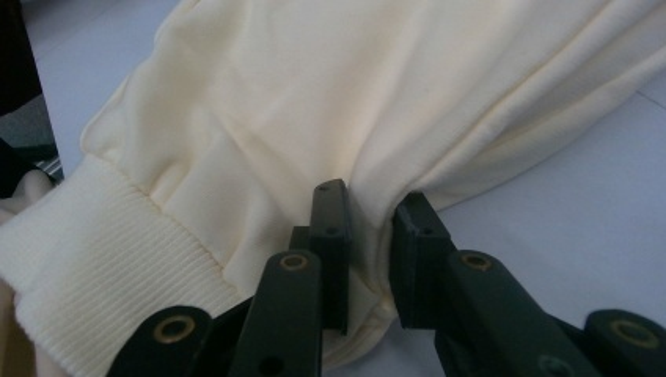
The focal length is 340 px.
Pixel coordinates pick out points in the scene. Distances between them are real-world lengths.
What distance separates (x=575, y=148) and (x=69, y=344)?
149 mm

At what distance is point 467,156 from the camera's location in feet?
0.291

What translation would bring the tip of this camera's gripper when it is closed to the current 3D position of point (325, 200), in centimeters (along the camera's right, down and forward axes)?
(-1.0, -0.3, -2.4)

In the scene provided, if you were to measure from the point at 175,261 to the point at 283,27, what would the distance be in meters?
0.109

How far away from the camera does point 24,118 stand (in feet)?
3.996

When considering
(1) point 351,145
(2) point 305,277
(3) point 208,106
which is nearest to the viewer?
(2) point 305,277

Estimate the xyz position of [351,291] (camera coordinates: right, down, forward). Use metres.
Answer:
(0.005, 0.027, 0.088)

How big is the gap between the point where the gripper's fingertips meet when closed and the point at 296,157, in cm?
2.8

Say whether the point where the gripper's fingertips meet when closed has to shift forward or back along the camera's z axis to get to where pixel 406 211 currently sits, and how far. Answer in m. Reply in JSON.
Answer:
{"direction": "back", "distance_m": 0.030}

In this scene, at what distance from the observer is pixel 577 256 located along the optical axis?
100 millimetres

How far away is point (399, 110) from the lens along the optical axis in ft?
0.322

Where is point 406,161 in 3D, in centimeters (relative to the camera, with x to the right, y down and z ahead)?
(1.9, -0.7, 9.0)

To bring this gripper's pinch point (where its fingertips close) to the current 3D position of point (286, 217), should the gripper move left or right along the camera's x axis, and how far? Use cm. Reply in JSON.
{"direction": "left", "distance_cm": 2.3}

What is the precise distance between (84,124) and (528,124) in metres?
0.208

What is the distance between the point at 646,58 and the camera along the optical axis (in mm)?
90

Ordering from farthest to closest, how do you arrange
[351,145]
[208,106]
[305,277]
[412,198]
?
1. [208,106]
2. [351,145]
3. [412,198]
4. [305,277]

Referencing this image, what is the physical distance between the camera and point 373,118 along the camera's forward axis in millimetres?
107

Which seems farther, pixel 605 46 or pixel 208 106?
pixel 208 106

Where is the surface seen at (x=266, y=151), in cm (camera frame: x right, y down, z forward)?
(-2.4, -1.3, 12.6)

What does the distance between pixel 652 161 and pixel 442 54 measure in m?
0.072

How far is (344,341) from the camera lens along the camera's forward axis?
87mm

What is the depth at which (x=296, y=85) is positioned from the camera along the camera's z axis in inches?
5.26

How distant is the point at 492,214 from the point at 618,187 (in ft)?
0.124

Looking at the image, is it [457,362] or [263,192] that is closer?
[457,362]

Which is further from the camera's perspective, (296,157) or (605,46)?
(296,157)

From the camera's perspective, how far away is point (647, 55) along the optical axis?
9.0cm
